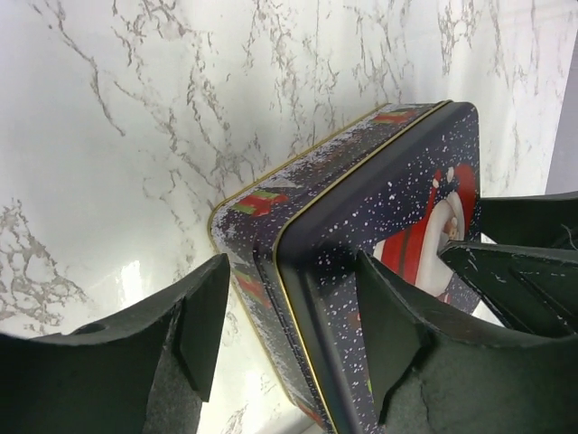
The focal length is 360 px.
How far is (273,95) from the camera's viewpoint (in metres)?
0.192

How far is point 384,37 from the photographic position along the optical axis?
0.789 feet

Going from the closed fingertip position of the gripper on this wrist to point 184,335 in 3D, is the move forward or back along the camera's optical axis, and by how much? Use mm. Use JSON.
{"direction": "back", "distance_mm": 60}

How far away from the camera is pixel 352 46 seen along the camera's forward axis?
0.731ft

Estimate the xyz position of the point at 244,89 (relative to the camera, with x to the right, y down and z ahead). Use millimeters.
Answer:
(-25, -65, 179)

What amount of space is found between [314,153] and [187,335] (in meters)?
0.139

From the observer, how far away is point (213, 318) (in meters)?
0.119

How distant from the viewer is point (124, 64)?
0.142 meters

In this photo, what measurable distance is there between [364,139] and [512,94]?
311 millimetres

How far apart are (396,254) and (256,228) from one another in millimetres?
75

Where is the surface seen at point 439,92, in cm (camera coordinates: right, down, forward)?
(12.3, -10.6, 29.9)

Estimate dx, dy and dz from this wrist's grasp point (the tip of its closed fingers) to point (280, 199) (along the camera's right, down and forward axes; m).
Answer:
(-0.005, -0.027, 0.014)

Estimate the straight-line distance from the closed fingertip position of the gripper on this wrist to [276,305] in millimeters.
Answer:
22

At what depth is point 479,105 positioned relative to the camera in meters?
0.351

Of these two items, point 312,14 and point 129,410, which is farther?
point 312,14

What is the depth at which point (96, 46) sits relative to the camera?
0.442 ft

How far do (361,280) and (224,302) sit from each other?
0.054 meters

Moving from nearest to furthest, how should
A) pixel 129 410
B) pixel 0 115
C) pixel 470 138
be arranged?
pixel 129 410 < pixel 0 115 < pixel 470 138

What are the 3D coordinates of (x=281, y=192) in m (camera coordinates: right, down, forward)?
(-0.006, -0.012, 0.171)

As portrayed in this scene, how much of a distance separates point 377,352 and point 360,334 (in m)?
0.061

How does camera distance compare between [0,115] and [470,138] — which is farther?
[470,138]

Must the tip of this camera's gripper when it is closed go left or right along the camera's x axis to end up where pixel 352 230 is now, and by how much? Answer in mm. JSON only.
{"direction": "right", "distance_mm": 26}

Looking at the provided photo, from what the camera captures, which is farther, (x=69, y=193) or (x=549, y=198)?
(x=549, y=198)

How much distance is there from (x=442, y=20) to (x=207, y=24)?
213mm

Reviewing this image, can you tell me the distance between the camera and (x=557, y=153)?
573mm

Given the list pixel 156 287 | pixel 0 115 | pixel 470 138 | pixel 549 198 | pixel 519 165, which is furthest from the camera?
pixel 519 165

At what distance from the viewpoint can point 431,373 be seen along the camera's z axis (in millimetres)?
67
